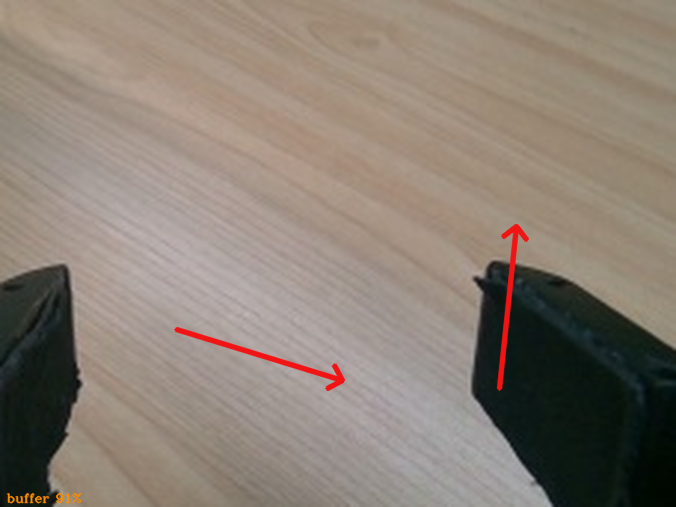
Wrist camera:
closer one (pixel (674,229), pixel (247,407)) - pixel (247,407)
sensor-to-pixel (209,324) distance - 17.7 centimetres
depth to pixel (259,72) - 23.3 centimetres
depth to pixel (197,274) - 18.5 centimetres
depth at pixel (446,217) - 20.5 centimetres
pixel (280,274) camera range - 18.8 centimetres
